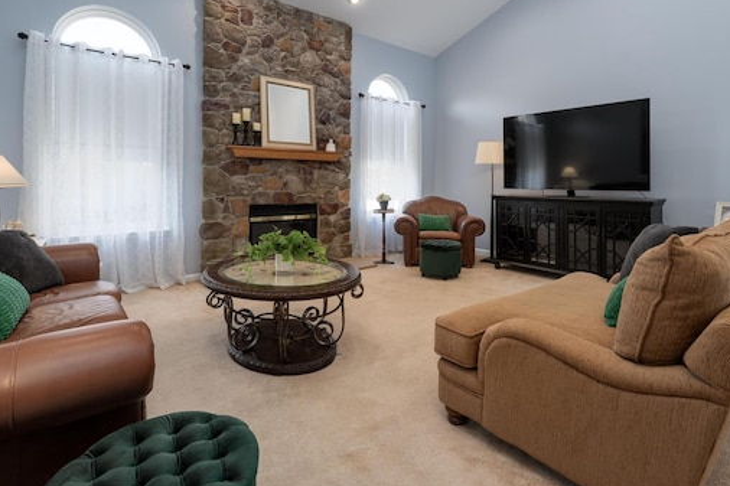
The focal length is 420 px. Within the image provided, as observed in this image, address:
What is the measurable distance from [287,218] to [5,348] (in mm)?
4015

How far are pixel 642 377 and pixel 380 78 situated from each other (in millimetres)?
5591

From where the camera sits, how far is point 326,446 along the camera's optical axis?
1.79 m

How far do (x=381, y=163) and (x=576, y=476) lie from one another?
5.07 m

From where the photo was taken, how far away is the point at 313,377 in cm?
242

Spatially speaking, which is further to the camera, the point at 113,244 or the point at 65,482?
the point at 113,244

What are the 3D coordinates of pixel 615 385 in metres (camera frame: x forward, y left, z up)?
(1.27, -0.77, -0.44)

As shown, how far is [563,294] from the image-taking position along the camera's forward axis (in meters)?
2.30

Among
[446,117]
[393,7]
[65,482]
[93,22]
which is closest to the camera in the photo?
[65,482]

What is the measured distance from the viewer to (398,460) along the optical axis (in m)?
1.68

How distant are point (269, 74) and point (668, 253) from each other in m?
4.64

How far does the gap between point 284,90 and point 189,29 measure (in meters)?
1.11

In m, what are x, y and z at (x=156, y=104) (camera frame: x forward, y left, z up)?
(4.20, 2.00, 1.34)

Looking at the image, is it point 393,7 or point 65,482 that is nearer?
point 65,482

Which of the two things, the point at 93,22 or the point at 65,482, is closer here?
the point at 65,482

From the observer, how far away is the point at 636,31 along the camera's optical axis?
13.8 ft

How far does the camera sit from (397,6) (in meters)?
5.17

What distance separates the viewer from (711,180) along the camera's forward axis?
3.81 m

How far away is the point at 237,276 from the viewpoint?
2.67 m

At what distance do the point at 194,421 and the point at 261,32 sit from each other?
4.61 m

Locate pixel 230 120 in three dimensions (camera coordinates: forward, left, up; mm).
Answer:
(4661, 1449, 1333)

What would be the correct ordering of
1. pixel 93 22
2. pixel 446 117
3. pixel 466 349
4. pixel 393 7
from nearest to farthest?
pixel 466 349
pixel 93 22
pixel 393 7
pixel 446 117

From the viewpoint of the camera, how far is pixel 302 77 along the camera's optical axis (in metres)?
5.13
